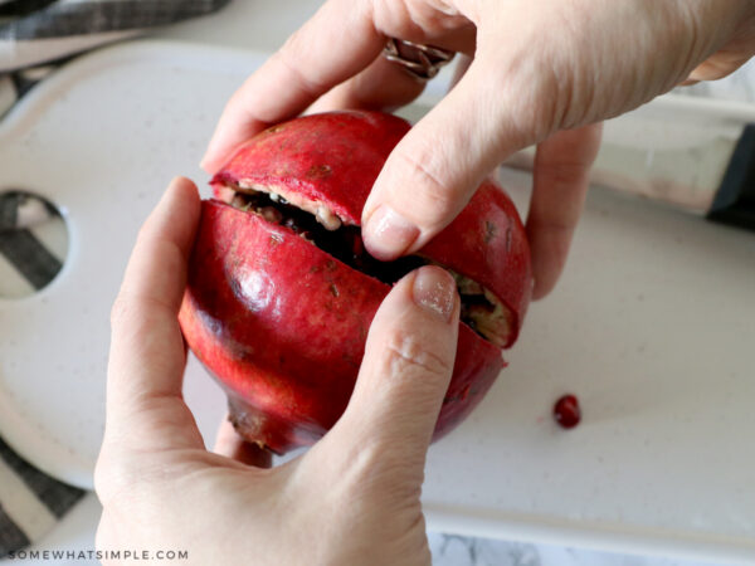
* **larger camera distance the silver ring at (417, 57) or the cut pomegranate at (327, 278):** The silver ring
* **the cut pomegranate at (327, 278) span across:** 8.5 centimetres
